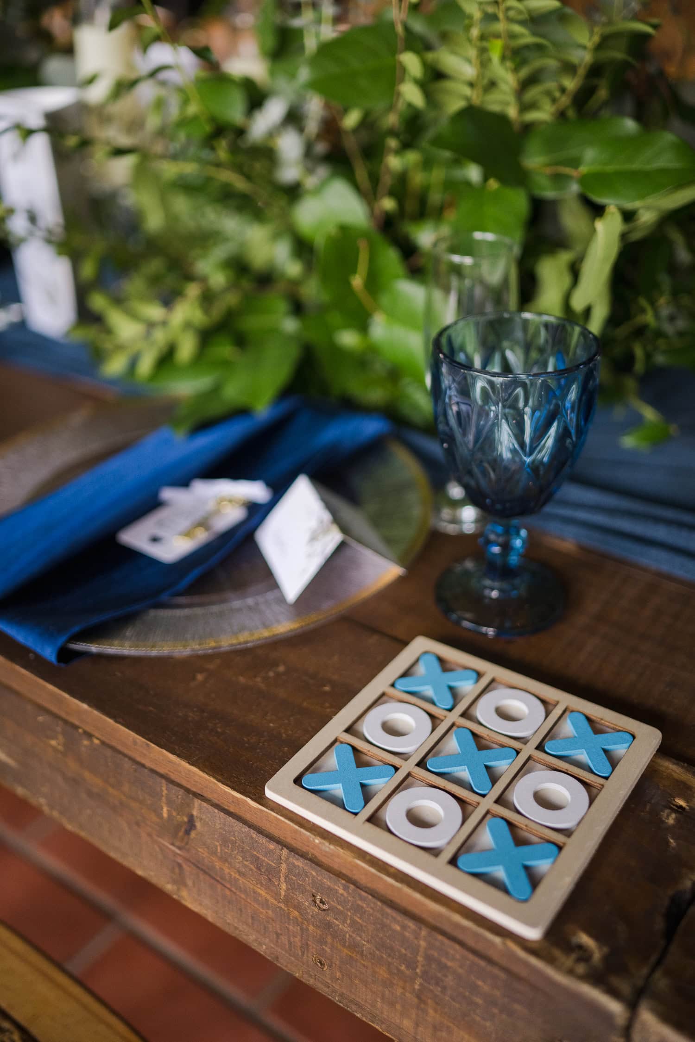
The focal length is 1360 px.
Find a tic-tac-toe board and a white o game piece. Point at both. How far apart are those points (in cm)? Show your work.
Tic-tac-toe board: pixel (472, 781), depth ~ 56.6 cm
White o game piece: pixel (544, 812), depth ~ 55.1 cm
Gap in the image plane ~ 2.9 cm
Depth gap = 56.6 - 55.1 = 1.5 cm
Total distance = sqrt(gap in the image plane**2 + depth gap**2) = sqrt(2.9**2 + 1.5**2) = 3.3 cm
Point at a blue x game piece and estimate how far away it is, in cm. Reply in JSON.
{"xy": [508, 859], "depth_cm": 52.9}
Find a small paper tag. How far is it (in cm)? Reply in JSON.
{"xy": [191, 517], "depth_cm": 77.2}
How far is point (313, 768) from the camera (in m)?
0.581
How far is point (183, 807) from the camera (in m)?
0.605
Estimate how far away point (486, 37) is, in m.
0.730
